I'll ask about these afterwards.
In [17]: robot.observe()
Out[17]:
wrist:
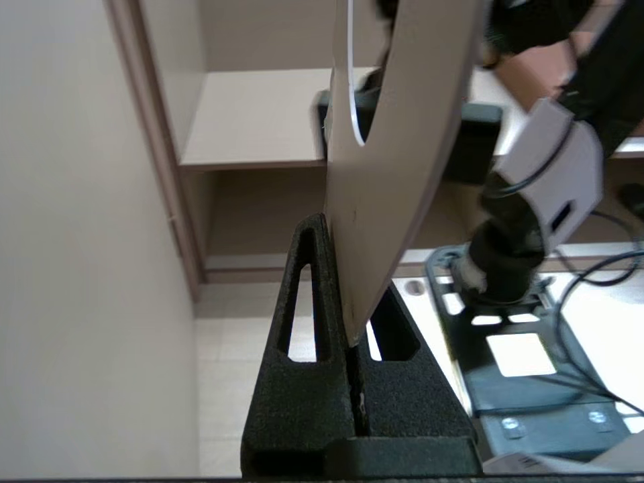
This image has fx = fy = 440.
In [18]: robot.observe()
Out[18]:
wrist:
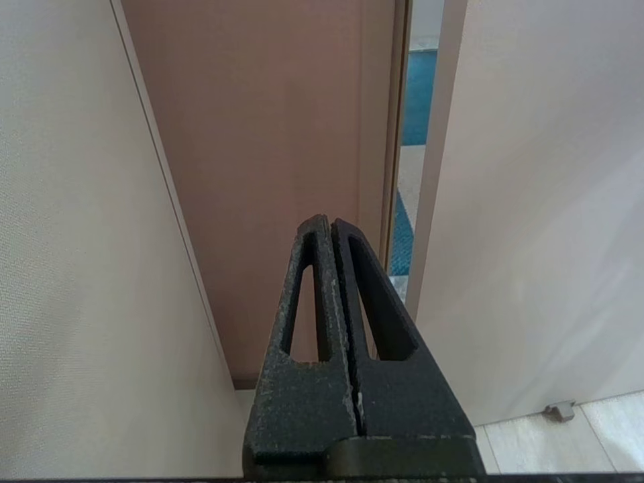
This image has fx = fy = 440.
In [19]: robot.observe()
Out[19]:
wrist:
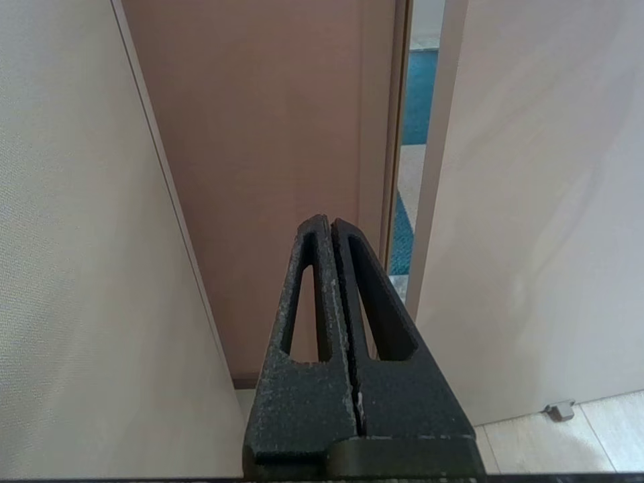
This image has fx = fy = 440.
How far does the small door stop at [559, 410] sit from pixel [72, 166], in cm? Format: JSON {"answer_cm": 92.9}
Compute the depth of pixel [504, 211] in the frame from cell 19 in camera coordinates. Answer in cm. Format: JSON {"answer_cm": 62.7}
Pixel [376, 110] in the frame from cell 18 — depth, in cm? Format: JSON {"answer_cm": 75.4}
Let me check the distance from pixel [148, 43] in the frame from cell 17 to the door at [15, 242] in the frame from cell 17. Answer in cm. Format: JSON {"answer_cm": 52.4}
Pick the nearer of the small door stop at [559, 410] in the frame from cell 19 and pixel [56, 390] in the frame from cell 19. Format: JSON {"answer": "pixel [56, 390] in the frame from cell 19"}
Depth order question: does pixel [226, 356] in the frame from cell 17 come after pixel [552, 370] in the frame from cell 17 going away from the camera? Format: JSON {"answer": true}
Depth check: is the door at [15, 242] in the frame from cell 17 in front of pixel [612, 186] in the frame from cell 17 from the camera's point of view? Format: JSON {"answer": true}
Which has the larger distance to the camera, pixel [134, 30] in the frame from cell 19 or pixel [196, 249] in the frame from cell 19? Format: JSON {"answer": "pixel [196, 249] in the frame from cell 19"}
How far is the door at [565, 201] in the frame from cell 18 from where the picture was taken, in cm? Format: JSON {"answer_cm": 62.6}
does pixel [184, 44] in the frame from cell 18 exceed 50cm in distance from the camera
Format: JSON {"answer": true}
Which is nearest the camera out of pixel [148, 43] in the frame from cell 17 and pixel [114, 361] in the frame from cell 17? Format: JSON {"answer": "pixel [114, 361] in the frame from cell 17"}
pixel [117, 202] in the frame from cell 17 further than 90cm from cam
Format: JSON {"answer": false}
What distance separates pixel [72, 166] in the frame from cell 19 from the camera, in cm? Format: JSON {"answer_cm": 40.1}
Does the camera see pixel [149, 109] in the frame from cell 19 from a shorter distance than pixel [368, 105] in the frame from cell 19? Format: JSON {"answer": true}
